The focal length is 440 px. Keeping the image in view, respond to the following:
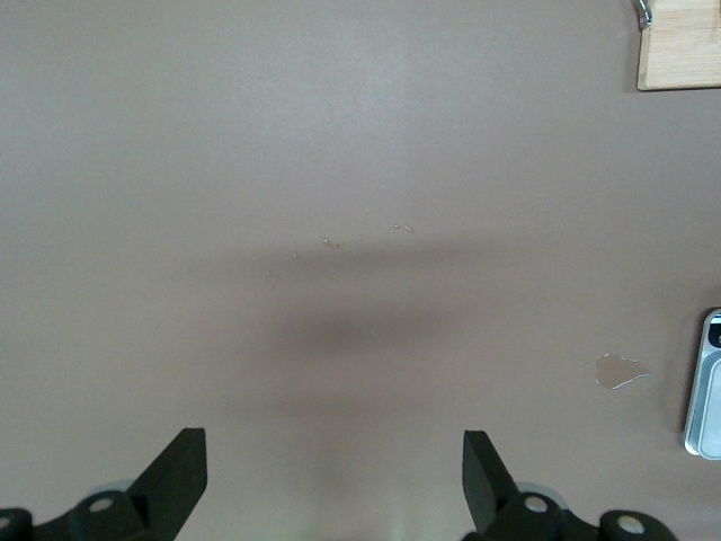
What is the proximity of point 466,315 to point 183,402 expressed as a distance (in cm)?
38.4

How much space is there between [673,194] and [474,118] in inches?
9.89

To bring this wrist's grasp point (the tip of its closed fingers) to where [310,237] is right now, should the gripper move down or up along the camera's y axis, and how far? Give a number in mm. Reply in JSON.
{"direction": "up", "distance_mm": 107}

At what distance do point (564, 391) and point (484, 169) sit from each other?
0.309m

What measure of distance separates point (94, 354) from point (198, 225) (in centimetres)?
22.2

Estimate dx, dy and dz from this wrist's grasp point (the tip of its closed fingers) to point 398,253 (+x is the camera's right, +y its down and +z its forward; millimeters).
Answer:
(51, -89, 355)

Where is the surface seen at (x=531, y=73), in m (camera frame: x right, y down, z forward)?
(0.181, -0.218, 0.469)

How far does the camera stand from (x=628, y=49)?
0.463 metres

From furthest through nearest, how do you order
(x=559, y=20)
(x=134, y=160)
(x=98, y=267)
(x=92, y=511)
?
(x=98, y=267) → (x=134, y=160) → (x=559, y=20) → (x=92, y=511)

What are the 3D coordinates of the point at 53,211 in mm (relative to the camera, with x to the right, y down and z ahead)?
(-361, -75, 503)

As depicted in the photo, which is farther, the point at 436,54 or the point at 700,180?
the point at 700,180

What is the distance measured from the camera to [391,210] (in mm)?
507

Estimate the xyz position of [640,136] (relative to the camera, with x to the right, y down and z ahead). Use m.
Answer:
(0.311, -0.156, 0.487)

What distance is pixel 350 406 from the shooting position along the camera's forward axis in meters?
0.572

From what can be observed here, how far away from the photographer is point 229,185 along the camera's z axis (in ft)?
1.633

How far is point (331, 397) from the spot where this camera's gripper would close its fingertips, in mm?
417

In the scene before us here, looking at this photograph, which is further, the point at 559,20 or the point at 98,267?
the point at 98,267

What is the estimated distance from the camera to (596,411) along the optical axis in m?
0.577

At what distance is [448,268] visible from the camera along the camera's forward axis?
525mm

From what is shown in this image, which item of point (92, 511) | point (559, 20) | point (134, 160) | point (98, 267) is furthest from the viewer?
point (98, 267)

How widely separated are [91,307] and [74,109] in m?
0.229

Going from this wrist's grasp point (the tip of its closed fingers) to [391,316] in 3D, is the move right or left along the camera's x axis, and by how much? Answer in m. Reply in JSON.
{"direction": "right", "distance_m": 0.044}

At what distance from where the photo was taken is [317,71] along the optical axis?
0.467m

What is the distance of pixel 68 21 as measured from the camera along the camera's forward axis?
45.3cm

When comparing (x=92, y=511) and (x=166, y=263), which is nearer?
(x=92, y=511)

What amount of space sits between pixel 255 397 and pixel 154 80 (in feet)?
1.285

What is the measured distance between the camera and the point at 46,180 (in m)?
0.495
